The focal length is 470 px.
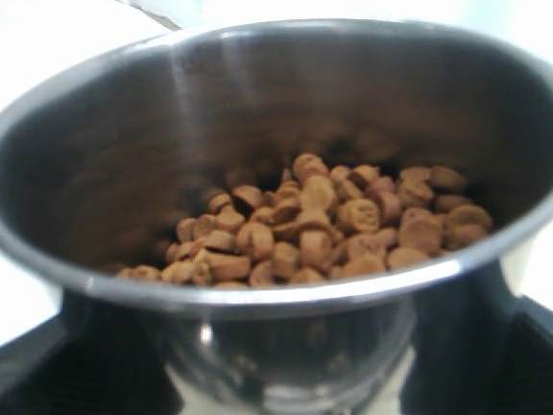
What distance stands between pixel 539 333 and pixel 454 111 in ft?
0.196

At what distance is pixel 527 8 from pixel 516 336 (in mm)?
471

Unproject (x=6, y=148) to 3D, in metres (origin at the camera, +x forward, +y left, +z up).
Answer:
(0.093, 0.052, 0.012)

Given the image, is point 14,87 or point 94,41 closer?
point 14,87

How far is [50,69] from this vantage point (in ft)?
1.977

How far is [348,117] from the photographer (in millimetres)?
140

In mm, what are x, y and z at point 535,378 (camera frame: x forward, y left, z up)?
(82, -45, -29)

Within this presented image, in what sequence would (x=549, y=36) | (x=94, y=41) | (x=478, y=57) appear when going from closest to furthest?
1. (x=478, y=57)
2. (x=549, y=36)
3. (x=94, y=41)

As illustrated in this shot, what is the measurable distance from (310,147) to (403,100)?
3.1 centimetres

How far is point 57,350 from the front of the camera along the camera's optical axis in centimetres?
8.1

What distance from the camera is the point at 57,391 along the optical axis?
78 mm

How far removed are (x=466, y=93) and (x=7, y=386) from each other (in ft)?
0.364

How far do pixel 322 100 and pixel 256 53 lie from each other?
0.023 m

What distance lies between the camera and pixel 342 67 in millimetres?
135

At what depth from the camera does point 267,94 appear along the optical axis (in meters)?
0.141

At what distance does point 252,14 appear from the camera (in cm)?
62.2

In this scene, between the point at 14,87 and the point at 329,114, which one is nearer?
the point at 329,114

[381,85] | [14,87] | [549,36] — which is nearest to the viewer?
[381,85]

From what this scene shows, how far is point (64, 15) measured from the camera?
0.709 metres

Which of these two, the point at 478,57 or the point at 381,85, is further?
the point at 381,85

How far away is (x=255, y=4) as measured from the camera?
610 mm

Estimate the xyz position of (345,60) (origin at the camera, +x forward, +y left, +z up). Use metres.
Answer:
(0.134, -0.020, 0.042)
